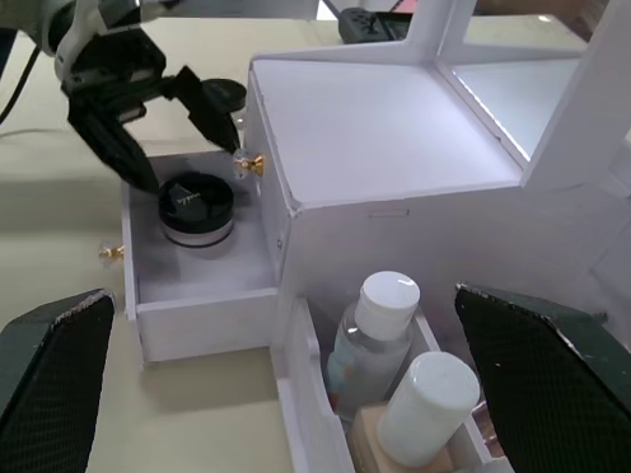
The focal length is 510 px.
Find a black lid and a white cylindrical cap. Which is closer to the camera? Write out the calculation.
Black lid: pixel (196, 201), depth: about 34.6 cm
White cylindrical cap: pixel (436, 394), depth: about 16.5 cm
Comparison: 16.5 < 34.6
Closer to the camera: white cylindrical cap
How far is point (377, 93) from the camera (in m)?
0.310
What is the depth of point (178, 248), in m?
0.354
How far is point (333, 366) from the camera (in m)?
0.230
